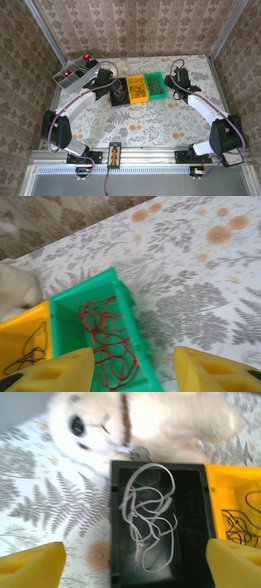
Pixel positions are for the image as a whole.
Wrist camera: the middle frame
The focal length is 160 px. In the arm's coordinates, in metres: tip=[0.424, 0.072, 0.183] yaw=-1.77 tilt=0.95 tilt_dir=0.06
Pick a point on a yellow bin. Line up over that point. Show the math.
Yellow bin: pixel (24, 326)
Going straight down, the gripper lands at: (170, 365)
Offset right in the picture ≈ -0.245 m
Offset up in the picture ≈ 0.067 m
Picture right, in the arm's axes = (cos(yaw), sin(yaw)) = (cos(-1.77), sin(-1.77)) = (-0.198, -0.980)
Picture up, in the arm's axes = (-sin(yaw), cos(yaw)) = (0.980, -0.198)
Move = offset right × picture right + offset up × picture up = -0.245 × (-0.198, -0.980) + 0.067 × (0.980, -0.198) = (0.114, 0.227) m
Target = tip + move = (0.424, 0.072) + (0.114, 0.227) = (0.538, 0.299) m
Distance to move = √(0.114² + 0.227²) = 0.254 m
Lined up before moving (within 0.02 m)? 0.254 ≥ 0.02, so no
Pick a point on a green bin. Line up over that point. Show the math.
Green bin: pixel (65, 330)
Going straight down, the gripper lands at: (170, 365)
Offset right in the picture ≈ -0.150 m
Offset up in the picture ≈ 0.051 m
Picture right, in the arm's axes = (cos(yaw), sin(yaw)) = (cos(-1.77), sin(-1.77)) = (-0.198, -0.980)
Picture up, in the arm's axes = (-sin(yaw), cos(yaw)) = (0.980, -0.198)
Move = offset right × picture right + offset up × picture up = -0.150 × (-0.198, -0.980) + 0.051 × (0.980, -0.198) = (0.080, 0.137) m
Target = tip + move = (0.424, 0.072) + (0.080, 0.137) = (0.504, 0.209) m
Distance to move = √(0.080² + 0.137²) = 0.159 m
Lined up before moving (within 0.02 m)? 0.159 ≥ 0.02, so no
